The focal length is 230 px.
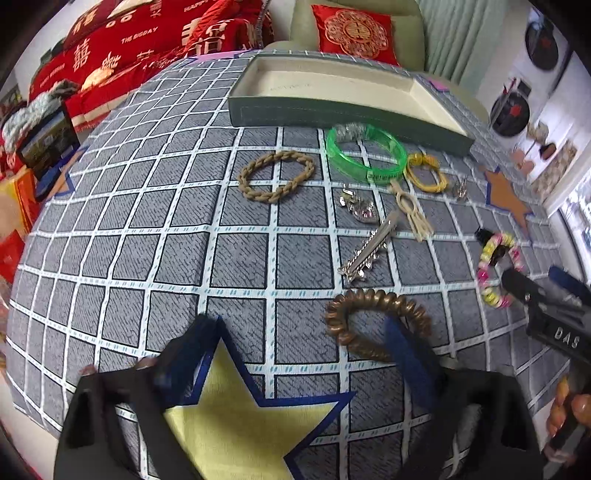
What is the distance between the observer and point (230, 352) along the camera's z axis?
0.11 meters

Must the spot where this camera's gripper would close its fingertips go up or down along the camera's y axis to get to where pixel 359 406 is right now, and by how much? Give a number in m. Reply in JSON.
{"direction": "down", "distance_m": 0.048}

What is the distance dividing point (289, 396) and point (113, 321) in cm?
11.9

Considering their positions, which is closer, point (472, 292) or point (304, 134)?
point (472, 292)

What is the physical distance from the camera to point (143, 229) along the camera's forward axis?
140 mm

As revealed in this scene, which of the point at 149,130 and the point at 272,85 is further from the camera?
the point at 272,85

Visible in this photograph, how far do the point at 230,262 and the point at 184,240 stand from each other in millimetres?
38

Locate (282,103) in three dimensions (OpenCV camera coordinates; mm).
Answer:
(-15, -139, 181)

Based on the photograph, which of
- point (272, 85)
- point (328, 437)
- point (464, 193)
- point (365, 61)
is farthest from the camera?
point (365, 61)

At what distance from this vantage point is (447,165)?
206mm

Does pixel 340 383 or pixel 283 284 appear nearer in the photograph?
pixel 340 383

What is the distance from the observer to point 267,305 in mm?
124

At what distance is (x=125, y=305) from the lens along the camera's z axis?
11.3 cm

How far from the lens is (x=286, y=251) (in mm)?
141

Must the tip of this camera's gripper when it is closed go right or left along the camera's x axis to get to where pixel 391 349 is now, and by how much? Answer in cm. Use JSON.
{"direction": "right", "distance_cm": 4.8}

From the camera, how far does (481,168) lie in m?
0.22

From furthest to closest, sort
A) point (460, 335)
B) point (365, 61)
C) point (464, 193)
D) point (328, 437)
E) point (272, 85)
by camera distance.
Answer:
point (365, 61) → point (272, 85) → point (464, 193) → point (460, 335) → point (328, 437)

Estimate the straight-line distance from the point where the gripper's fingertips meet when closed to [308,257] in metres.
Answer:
0.03

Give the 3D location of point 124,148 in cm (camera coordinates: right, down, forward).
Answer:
(-20.1, -12.1, 18.6)

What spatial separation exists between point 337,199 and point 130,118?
320 millimetres

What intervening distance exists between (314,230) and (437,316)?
0.10 metres

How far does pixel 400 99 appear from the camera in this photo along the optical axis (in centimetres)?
28.2

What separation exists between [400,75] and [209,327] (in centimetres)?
46.3

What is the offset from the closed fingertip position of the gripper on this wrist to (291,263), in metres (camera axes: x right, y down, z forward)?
(-0.003, -0.028, 0.006)

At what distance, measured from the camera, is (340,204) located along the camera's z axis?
0.525 ft

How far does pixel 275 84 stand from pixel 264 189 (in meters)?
0.22

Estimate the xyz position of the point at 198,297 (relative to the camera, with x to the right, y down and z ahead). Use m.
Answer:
(-0.058, 0.026, 0.122)
